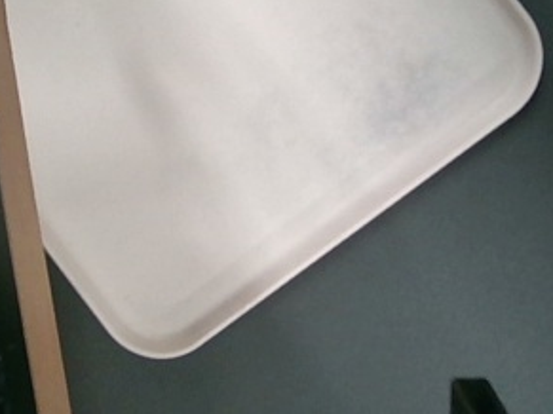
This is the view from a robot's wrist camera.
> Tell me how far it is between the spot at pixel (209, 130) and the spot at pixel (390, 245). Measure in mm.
~111 mm
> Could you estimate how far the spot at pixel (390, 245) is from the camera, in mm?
~381 mm
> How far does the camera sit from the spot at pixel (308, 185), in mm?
~379 mm
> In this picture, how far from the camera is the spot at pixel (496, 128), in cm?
~36.6 cm
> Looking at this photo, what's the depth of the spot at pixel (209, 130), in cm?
~38.0 cm
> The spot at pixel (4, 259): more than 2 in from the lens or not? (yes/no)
yes
